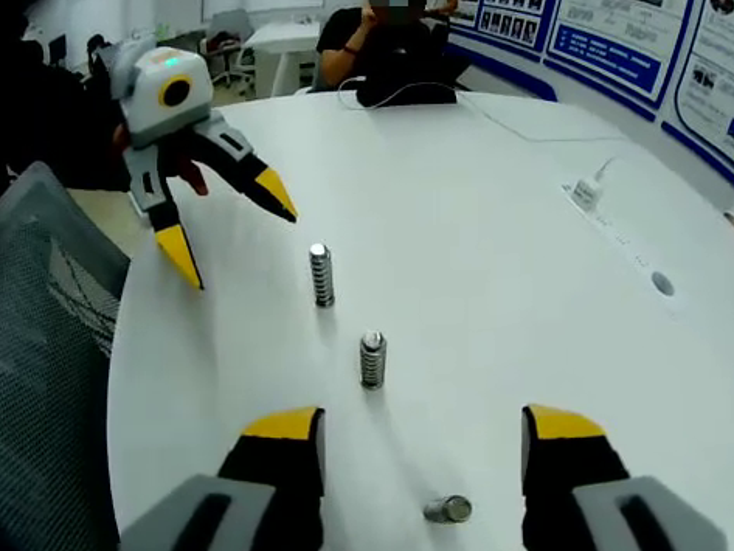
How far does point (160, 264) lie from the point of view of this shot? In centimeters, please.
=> 29 cm
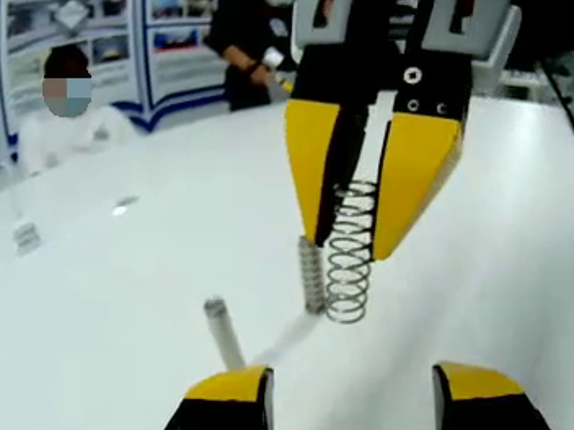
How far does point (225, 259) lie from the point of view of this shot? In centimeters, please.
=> 31 cm
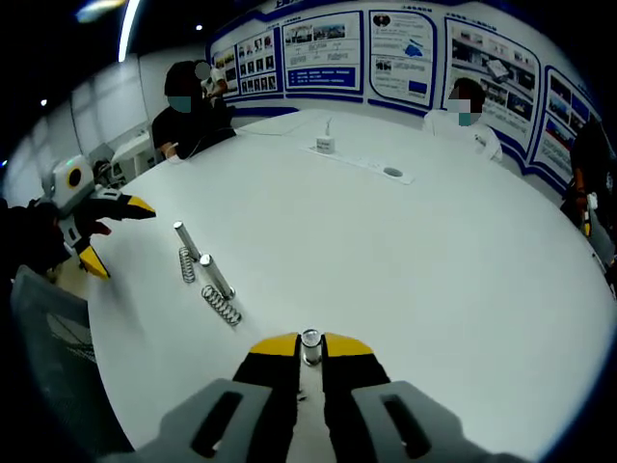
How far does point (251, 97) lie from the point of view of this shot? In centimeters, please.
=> 269 cm
